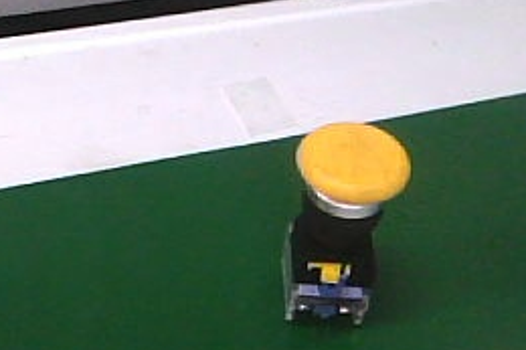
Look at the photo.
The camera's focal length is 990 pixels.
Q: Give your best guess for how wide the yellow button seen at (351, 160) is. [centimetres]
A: Roughly 3.7 cm.
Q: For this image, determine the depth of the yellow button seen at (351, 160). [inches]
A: Around 13.1 in.
